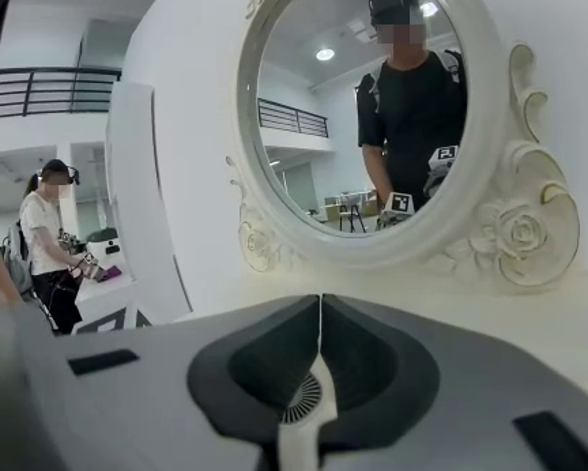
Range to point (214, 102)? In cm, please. 51.1
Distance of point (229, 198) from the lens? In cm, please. 55.7
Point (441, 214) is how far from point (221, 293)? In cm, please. 78.7
